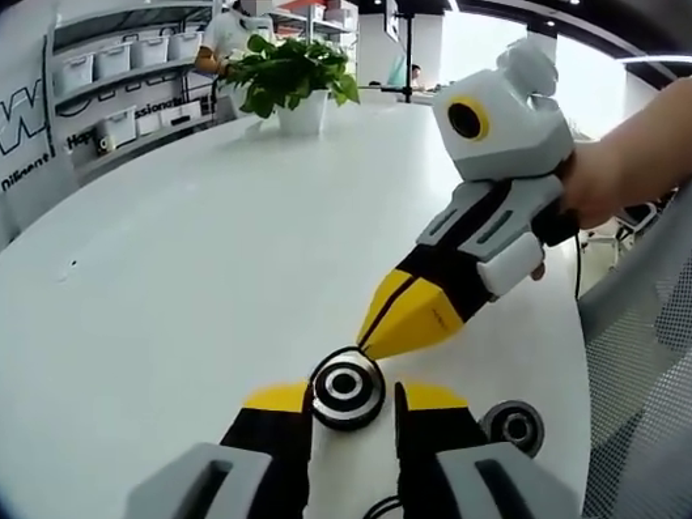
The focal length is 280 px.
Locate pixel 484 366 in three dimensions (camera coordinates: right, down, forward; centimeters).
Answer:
(9.4, 7.4, 16.2)

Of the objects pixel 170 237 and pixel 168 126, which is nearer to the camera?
pixel 170 237

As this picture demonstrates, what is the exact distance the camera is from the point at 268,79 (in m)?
0.582

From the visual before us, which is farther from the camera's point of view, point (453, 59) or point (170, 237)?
point (453, 59)

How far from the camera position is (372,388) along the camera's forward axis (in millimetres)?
137

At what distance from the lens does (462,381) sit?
0.511 feet

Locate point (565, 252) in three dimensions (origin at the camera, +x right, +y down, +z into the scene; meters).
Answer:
(0.272, -0.008, 0.266)

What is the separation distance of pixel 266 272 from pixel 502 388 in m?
0.215

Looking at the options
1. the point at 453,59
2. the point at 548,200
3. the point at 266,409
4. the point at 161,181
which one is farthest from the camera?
the point at 453,59

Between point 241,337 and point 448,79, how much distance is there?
524.4cm

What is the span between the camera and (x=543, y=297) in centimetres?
20.9

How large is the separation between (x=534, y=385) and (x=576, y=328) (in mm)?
84

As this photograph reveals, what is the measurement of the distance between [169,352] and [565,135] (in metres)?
0.300

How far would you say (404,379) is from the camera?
0.526 feet

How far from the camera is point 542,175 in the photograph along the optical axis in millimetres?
117

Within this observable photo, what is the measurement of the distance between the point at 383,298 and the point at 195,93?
3.006m

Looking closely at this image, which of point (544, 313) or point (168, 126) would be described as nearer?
point (544, 313)

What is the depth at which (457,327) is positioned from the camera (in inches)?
4.70

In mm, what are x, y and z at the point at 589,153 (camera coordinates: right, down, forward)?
(160, -71, 120)

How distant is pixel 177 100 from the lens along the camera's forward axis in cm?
205.9

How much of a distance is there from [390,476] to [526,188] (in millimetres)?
169

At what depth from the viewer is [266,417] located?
75mm

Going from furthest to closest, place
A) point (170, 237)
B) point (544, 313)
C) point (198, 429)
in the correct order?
point (170, 237) → point (544, 313) → point (198, 429)
